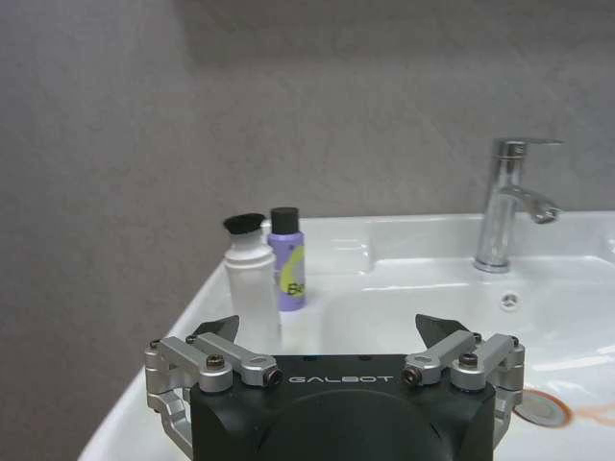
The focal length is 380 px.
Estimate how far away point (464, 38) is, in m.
0.541
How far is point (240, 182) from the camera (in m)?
0.605
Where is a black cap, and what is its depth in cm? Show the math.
Location: (244, 224)
Edges: (225, 226), (261, 222)
Size in pixels = sqrt((261 - 225)**2 + (226 - 222)**2) = 36 px
Physical size ~ 2.7 cm
Depth = focal length * physical size / size in pixels = 380 * 2.7 / 36 = 28.5 cm
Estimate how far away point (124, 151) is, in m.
0.594
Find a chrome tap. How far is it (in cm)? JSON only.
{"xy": [504, 206], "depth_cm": 51.7}
